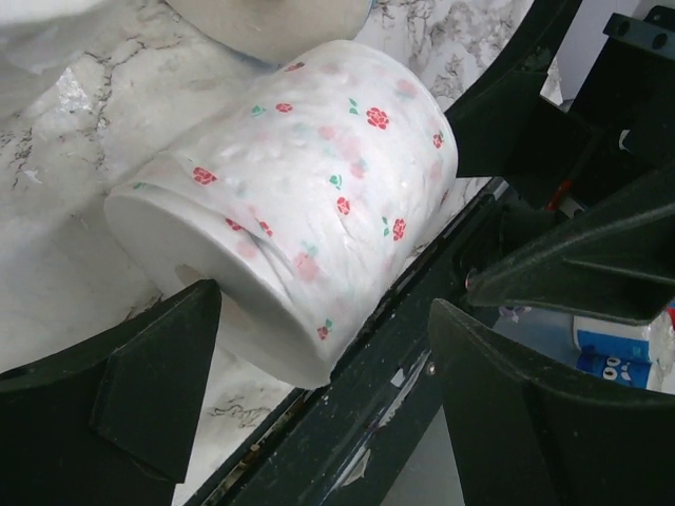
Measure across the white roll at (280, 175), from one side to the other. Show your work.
Actual size ≈ 8.7 cm
Edges: (216, 115), (394, 280)
Apparent size = √((394 - 216)² + (280 - 115)²) = 243 px
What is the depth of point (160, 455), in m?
0.097
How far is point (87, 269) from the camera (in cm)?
17.8
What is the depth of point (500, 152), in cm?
23.6
